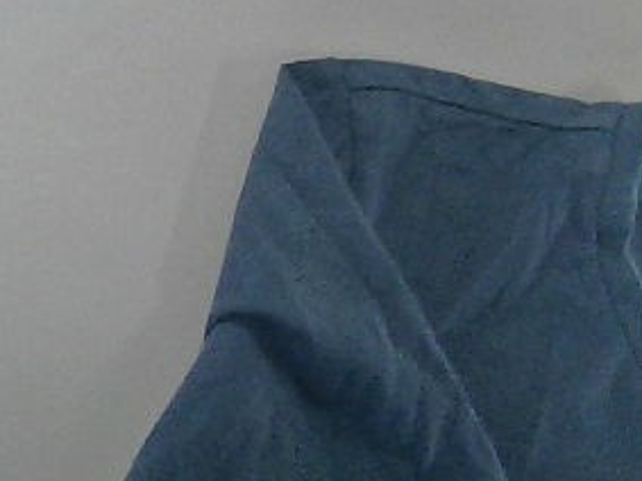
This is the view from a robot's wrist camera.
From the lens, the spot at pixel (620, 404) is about 40.7 centimetres away.
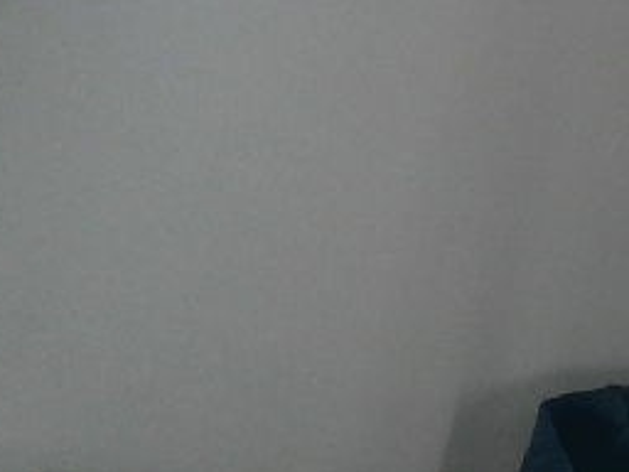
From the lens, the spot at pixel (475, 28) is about 30.1 centimetres away.
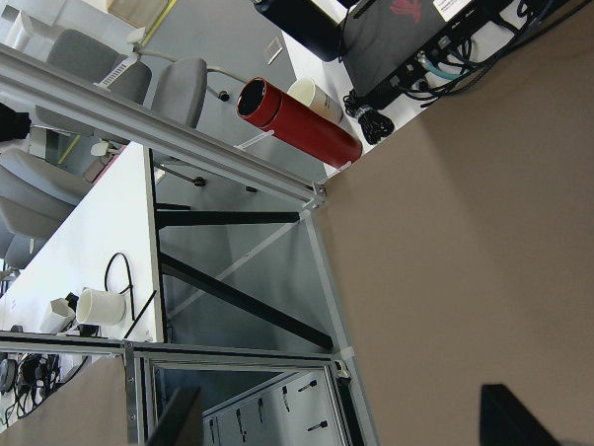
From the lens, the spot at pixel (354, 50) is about 75.3 centimetres away.
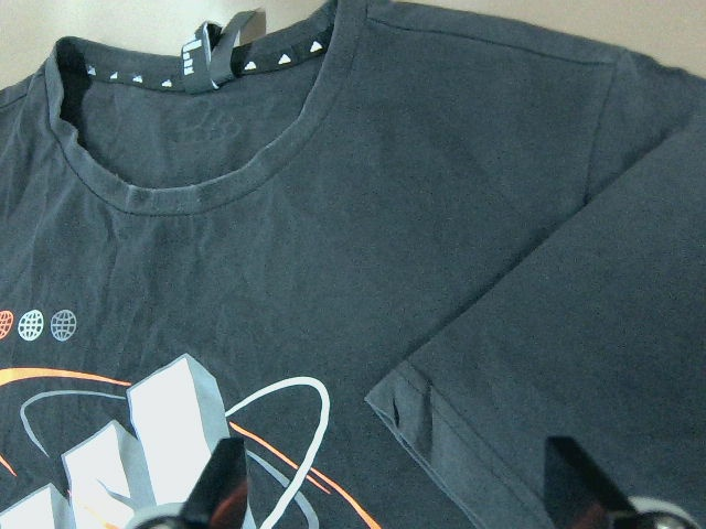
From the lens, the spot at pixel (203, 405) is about 24.8 centimetres away.
